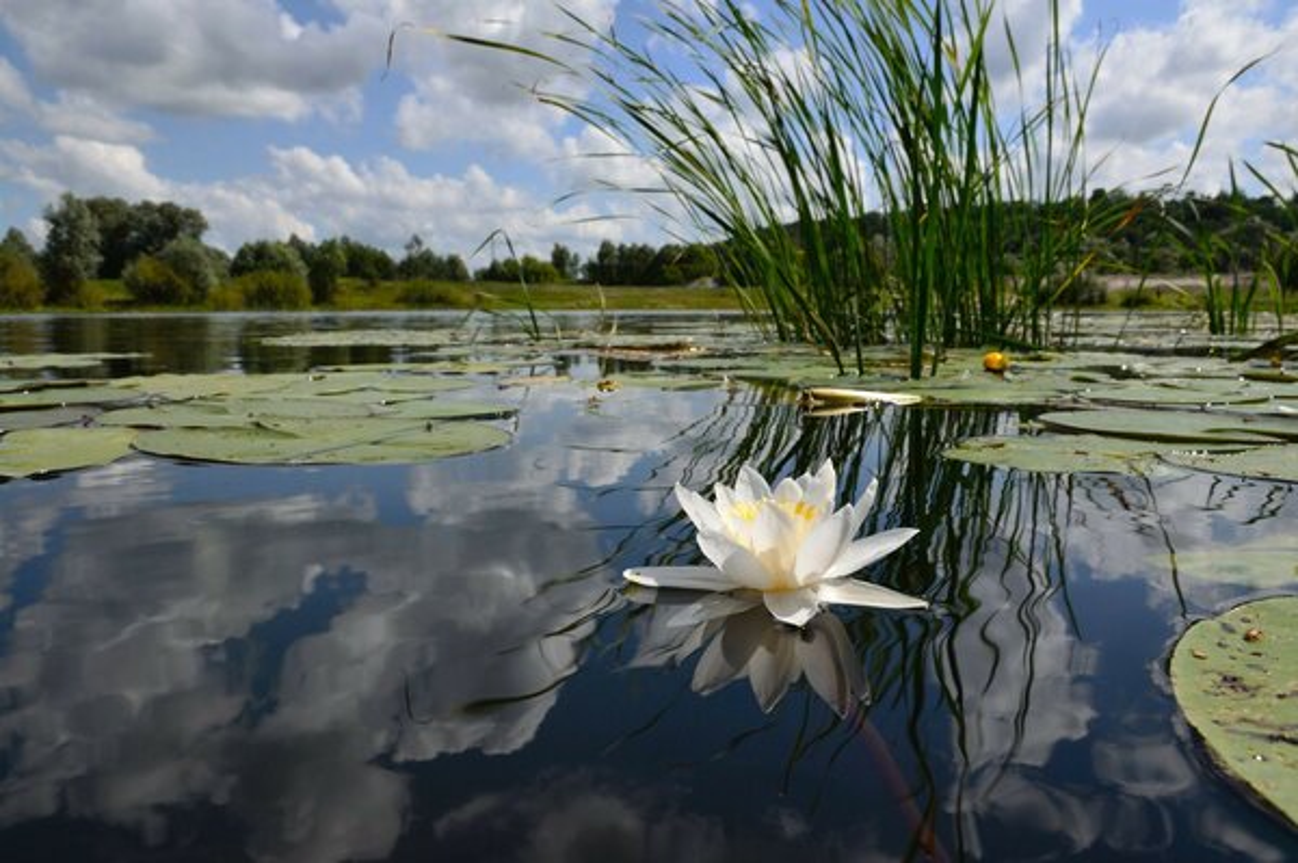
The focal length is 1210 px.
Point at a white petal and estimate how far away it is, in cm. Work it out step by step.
Location: (680, 578)
Edge pixels: (624, 574), (734, 585)
Size in pixels = sqrt((734 - 624)^2 + (585 - 574)^2) = 111 px
True size ≈ 4.3 cm
Distance from the camera = focal length * true size / size in pixels = 1210 * 4.3 / 111 = 46.9 cm
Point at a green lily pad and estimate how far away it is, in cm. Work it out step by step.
Location: (325, 442)
Edge pixels: (135, 446), (507, 437)
Size in pixels = sqrt((507 - 135)^2 + (446 - 437)^2) = 372 px
True size ≈ 24.2 cm
Distance from the camera = focal length * true size / size in pixels = 1210 * 24.2 / 372 = 78.7 cm
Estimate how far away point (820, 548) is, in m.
0.442
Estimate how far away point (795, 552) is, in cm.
44.4
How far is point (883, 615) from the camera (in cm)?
44.8
